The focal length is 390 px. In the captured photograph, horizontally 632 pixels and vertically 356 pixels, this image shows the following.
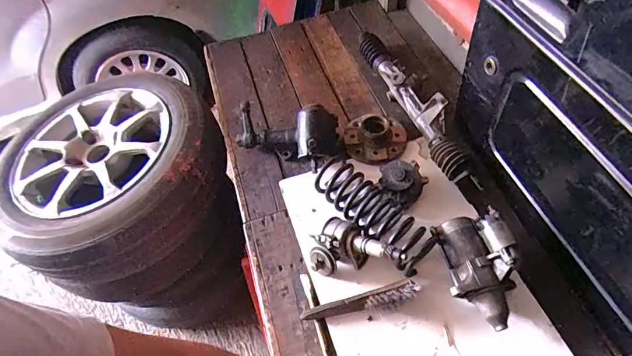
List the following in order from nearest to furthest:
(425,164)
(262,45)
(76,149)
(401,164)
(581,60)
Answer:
(581,60), (401,164), (425,164), (76,149), (262,45)

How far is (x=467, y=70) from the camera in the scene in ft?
2.599

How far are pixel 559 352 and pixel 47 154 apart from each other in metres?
1.207

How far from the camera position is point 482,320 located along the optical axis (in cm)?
68.5

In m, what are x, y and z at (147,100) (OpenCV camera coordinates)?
(-0.453, -0.208, 1.064)

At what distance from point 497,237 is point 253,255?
453mm

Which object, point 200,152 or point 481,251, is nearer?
point 481,251

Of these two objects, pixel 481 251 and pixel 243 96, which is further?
pixel 243 96

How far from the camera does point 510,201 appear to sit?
29.89 inches

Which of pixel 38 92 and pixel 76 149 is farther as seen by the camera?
pixel 38 92

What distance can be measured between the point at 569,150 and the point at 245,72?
2.668 ft

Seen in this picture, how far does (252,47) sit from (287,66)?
0.390 ft

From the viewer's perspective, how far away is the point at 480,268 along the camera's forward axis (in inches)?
26.17

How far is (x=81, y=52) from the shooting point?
164.3cm

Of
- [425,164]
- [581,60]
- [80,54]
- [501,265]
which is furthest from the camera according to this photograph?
[80,54]

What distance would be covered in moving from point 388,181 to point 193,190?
1.480ft

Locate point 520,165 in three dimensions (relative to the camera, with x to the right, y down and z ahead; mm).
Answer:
(383, -23, 738)

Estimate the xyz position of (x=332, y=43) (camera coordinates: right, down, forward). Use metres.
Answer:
(0.046, -0.376, 1.104)

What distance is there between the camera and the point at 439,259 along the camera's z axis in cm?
75.9

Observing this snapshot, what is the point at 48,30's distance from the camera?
64.38 inches

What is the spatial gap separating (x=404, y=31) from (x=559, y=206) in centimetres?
65.7

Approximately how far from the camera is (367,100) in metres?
1.003

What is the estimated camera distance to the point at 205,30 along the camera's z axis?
6.045ft
